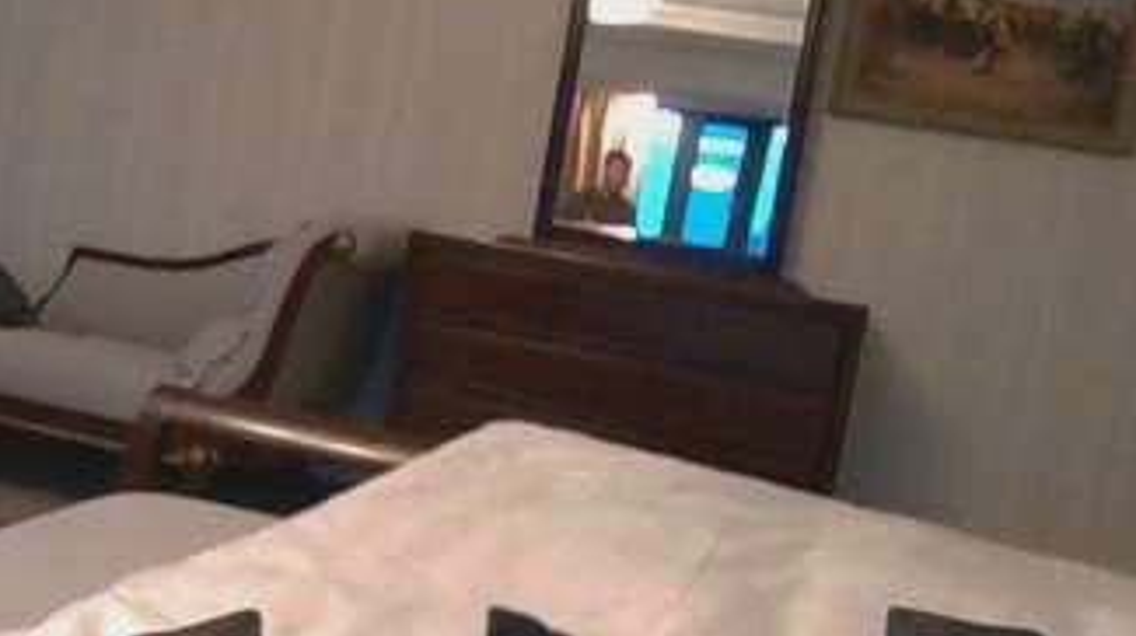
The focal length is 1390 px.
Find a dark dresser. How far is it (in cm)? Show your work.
Location: (718, 372)
Opposite edges: (403, 328), (849, 390)
Span in the image = √((849 - 403)² + (390 - 328)²) = 450 px
Actual span ≈ 110.6 cm
Depth = focal length · actual span / span in the image = 1390 · 110.6 / 450 = 341.6 cm
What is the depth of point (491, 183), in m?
3.946
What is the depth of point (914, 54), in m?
3.693
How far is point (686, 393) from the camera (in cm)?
334.6
